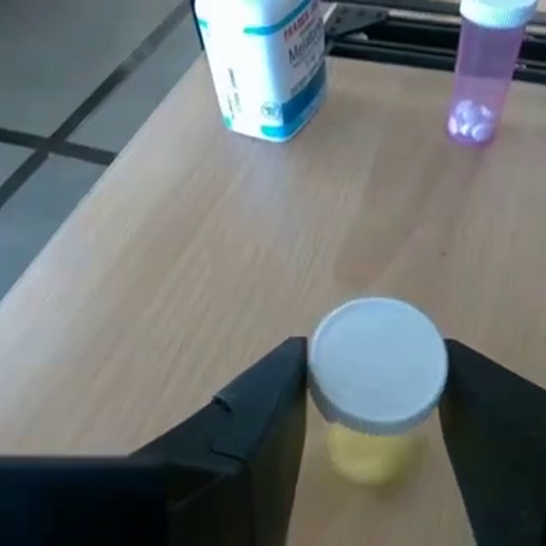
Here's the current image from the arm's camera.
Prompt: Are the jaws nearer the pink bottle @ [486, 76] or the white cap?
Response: The white cap

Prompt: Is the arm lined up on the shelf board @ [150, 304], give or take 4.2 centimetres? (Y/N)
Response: N

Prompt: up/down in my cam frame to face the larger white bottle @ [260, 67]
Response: Up

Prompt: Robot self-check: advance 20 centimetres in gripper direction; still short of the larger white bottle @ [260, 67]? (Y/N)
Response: N

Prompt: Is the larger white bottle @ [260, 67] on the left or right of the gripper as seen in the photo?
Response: Left

